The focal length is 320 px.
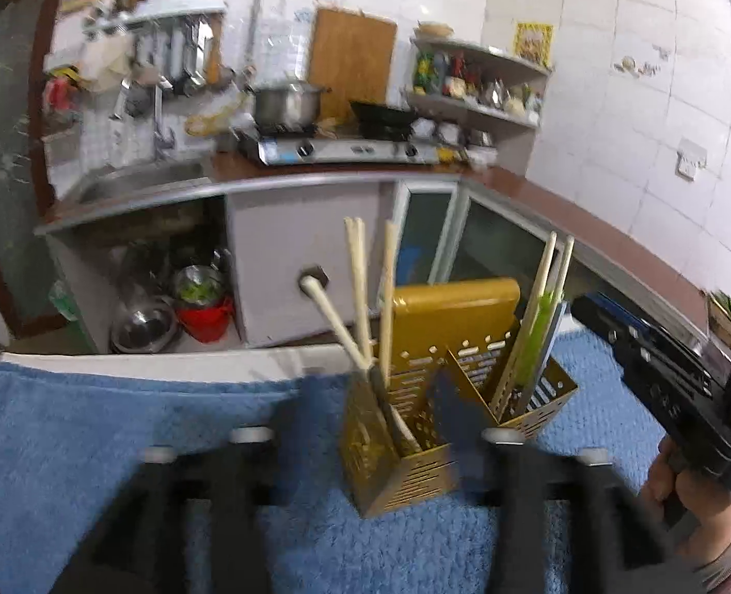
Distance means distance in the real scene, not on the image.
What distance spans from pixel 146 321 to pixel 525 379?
50.87 inches

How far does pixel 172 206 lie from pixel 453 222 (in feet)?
3.578

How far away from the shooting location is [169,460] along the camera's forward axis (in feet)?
0.230

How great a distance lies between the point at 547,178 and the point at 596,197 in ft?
0.975

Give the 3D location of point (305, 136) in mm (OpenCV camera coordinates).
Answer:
(-202, -530, 950)

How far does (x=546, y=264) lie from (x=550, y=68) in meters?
1.704

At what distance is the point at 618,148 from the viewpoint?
1010mm

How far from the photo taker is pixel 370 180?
1.014 meters

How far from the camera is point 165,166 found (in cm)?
90.8

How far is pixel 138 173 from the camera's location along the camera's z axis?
0.853 metres

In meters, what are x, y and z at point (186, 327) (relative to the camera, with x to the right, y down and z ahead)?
(-0.690, 0.118, 1.086)

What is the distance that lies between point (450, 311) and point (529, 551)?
0.164m

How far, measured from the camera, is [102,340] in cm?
85.9

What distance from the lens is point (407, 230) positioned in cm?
126.2

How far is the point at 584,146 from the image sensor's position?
1164mm

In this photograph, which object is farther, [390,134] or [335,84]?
[335,84]

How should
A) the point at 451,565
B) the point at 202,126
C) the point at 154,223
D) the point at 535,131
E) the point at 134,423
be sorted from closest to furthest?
1. the point at 451,565
2. the point at 134,423
3. the point at 154,223
4. the point at 202,126
5. the point at 535,131

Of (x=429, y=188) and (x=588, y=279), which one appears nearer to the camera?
(x=588, y=279)

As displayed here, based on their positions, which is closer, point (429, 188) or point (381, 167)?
point (381, 167)

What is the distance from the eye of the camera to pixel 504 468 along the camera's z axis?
7.2cm

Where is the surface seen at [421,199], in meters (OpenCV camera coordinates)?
(0.216, -0.380, 1.190)

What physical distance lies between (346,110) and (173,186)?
95.4 centimetres

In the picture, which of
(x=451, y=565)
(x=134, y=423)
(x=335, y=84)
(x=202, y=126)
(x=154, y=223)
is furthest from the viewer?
(x=335, y=84)
